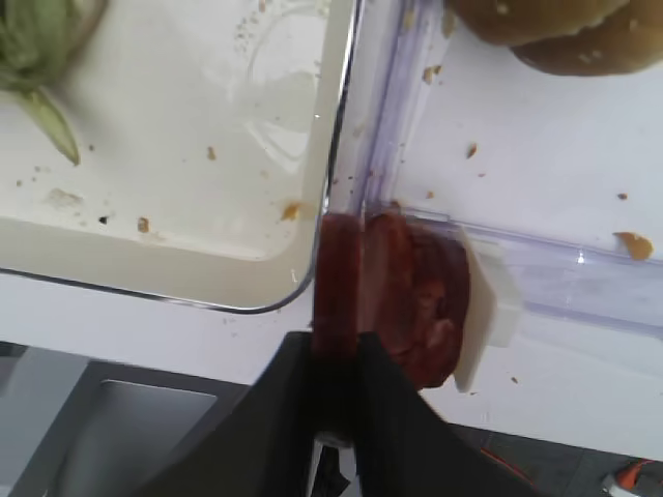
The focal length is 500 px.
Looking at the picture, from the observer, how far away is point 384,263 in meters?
0.15

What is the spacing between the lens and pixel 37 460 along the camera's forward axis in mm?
343

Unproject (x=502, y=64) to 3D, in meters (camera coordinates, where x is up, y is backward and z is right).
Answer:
(0.059, -0.179, 0.059)

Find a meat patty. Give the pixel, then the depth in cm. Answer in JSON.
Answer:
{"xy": [415, 295], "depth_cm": 15.2}

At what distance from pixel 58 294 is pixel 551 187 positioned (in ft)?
0.71

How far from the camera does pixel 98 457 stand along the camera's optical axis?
421mm

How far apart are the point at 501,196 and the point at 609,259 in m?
0.06

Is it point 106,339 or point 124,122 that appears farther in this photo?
point 106,339

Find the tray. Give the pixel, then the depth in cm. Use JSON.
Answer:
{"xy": [329, 155], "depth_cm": 17.0}

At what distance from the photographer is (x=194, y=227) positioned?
0.691ft

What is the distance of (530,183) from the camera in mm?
197

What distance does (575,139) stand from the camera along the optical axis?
18.9 centimetres

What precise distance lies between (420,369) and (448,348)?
0.46 inches

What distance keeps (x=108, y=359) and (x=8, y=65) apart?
0.481 ft

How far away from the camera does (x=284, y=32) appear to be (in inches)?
6.89

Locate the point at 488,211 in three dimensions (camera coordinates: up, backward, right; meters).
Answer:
(0.009, -0.203, 0.062)

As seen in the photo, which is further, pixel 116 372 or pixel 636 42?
pixel 116 372

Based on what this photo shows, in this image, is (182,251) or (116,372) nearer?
(182,251)

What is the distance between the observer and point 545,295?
21.9cm
